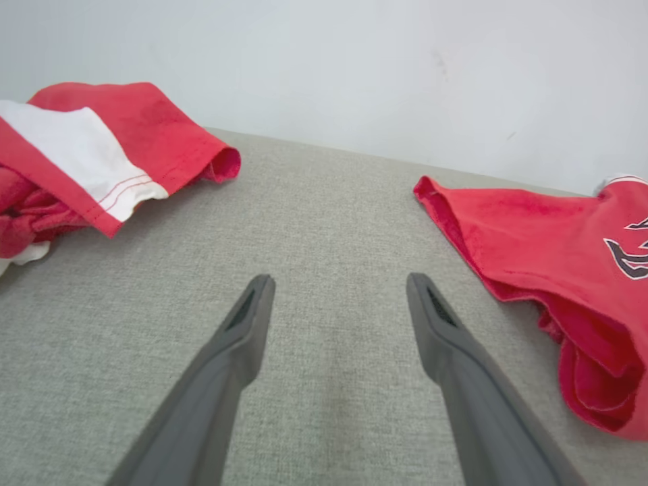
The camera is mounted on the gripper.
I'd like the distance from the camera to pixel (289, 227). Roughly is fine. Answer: roughly 22 cm
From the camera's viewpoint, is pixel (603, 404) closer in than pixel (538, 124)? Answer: yes
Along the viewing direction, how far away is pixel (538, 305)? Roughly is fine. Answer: roughly 20 cm
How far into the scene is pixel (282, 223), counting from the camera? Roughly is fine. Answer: roughly 23 cm
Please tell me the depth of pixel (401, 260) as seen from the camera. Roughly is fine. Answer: roughly 21 cm
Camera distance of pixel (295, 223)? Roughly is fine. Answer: roughly 23 cm
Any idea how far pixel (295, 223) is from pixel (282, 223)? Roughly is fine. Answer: roughly 1 cm
